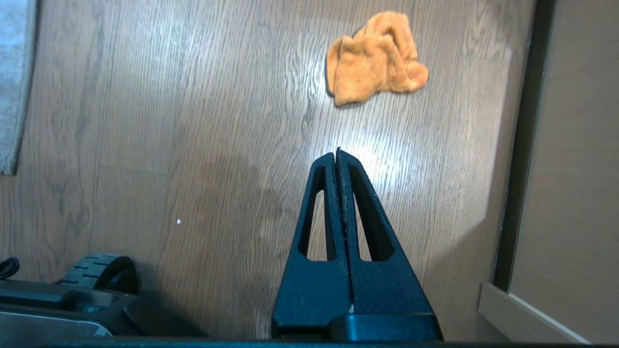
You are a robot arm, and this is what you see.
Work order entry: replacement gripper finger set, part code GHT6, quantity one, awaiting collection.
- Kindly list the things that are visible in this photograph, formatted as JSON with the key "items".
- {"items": ["black two-fingered gripper", "orange cloth", "wood-grain floor", "grey textile at the upper left", "dark wheeled device at the lower left", "flat brownish panel on the right"]}
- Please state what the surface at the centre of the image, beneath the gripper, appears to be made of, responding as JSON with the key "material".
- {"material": "wood or a wood-effect laminate"}
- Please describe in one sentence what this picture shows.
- The picture shows a black two-fingered gripper viewed from above a brown wood-grain floor, with a crumpled orange cloth ahead of it and part of a dark wheeled device at the lower left.
- Ranking the oak-look plank floor at column 203, row 121 and pixel column 590, row 304 by distance from the camera, which comes out farther? Reply in plain English.
- The oak-look plank floor at column 203, row 121 lies farther out.
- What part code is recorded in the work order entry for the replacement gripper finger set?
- Part code GHT6
